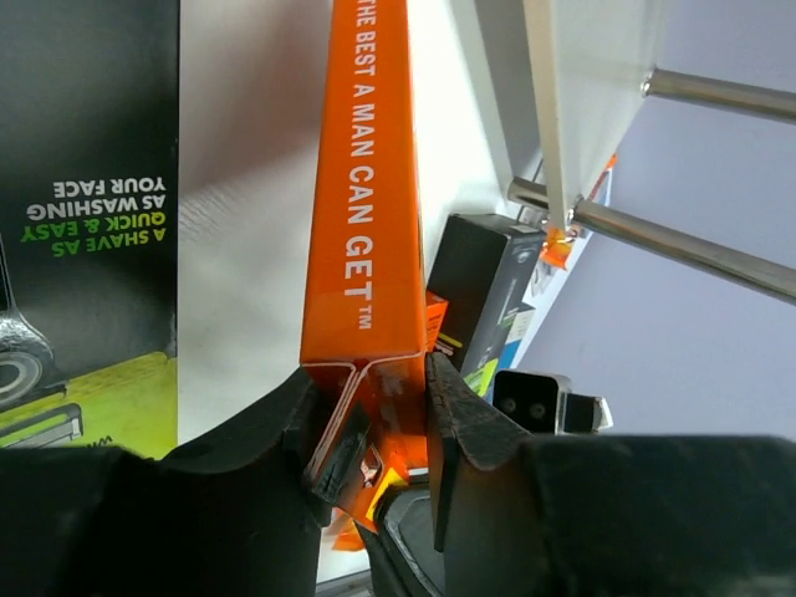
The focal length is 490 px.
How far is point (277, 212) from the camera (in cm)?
24.3
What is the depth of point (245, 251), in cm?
23.7
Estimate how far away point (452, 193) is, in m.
0.38
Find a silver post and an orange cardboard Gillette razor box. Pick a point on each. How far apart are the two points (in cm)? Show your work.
Silver post: pixel (730, 96), depth ≈ 43.4 cm
Orange cardboard Gillette razor box: pixel (363, 338), depth ≈ 10.0 cm
Difference in the image plane ≈ 36.2 cm
Depth difference = 43.4 - 10.0 = 33.4 cm
Total distance = sqrt(difference in the image plane^2 + depth difference^2) = sqrt(36.2^2 + 33.4^2) = 49.3 cm
